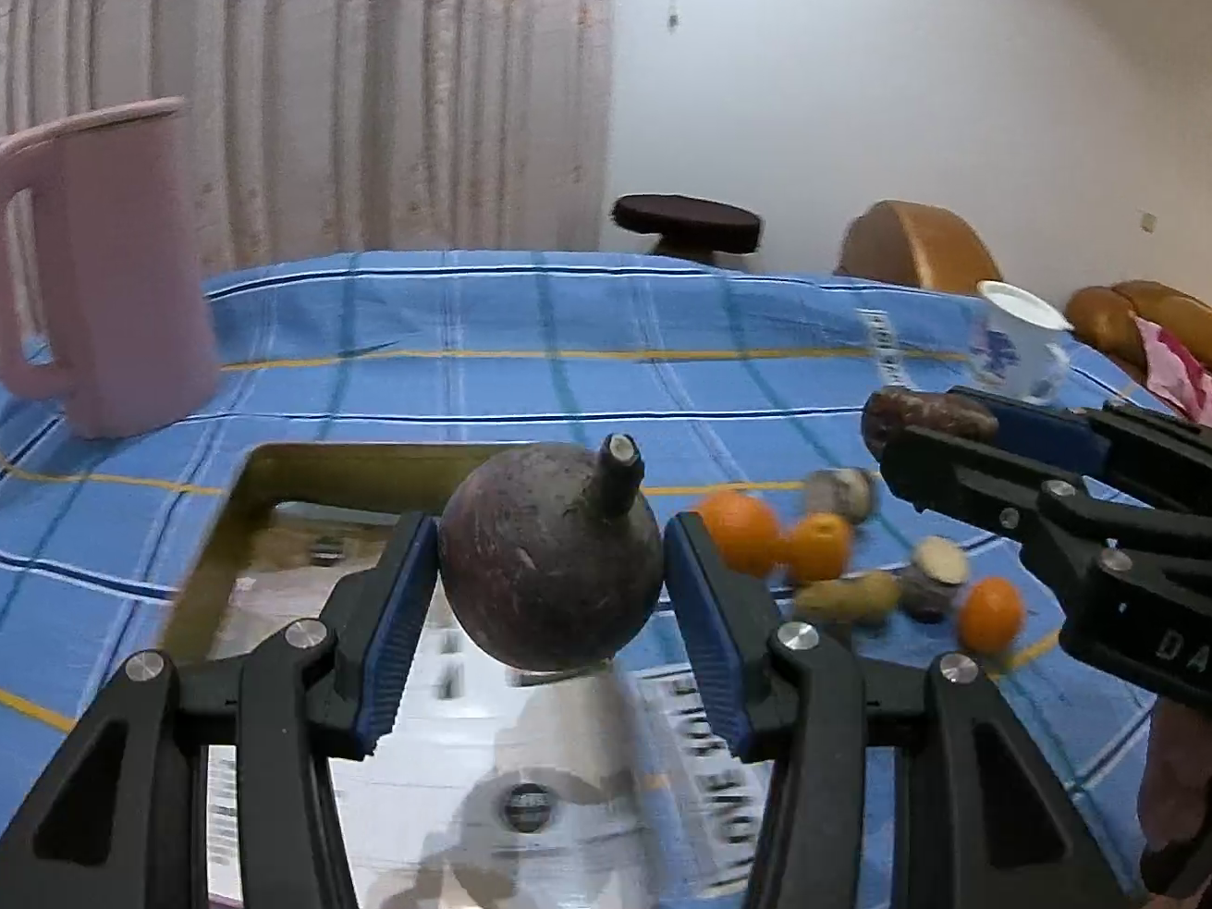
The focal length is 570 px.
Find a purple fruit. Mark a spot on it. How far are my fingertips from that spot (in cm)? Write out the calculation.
Where the fingertips would meet: at (544, 526), depth ~ 13.1 cm
Purple fruit: at (548, 535), depth ~ 10.1 cm
Ahead = object depth - fingertip depth = 10.1 - 13.1 = -3.0 cm
Right of the fingertips ~ 0.1 cm
Down from the fingertips ~ -0.6 cm
Distance = sqrt(ahead**2 + right**2 + down**2) = sqrt((-3.0)**2 + 0.1**2 + (-0.6)**2) = 3.1 cm
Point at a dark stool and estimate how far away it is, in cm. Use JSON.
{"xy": [691, 227], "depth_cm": 205.7}
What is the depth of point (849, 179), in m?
2.240
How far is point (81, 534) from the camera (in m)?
0.218
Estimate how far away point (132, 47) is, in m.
0.640
